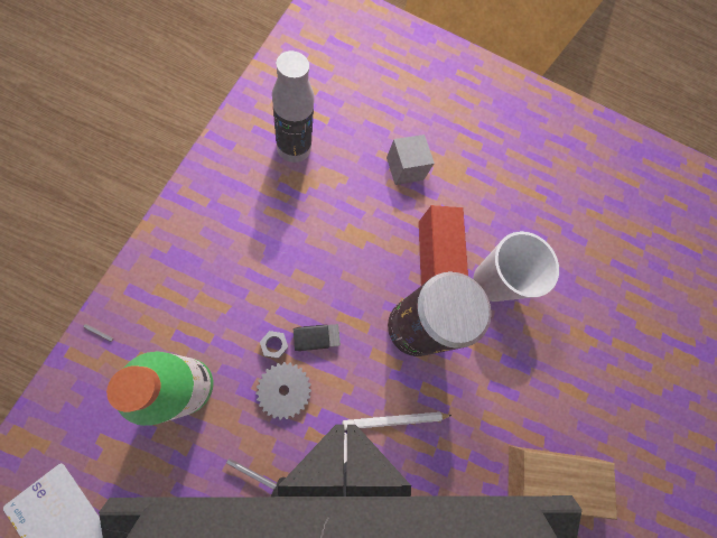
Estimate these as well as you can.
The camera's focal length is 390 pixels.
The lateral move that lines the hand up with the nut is 83 mm to the left.
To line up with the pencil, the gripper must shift right.
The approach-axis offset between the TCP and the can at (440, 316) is 163 mm.
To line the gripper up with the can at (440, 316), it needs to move 78 mm to the right.
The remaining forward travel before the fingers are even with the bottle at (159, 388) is 112 mm.
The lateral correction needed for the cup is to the right.
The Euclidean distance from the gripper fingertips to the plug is 252 mm.
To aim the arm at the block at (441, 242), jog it 104 mm to the right and 36 mm up.
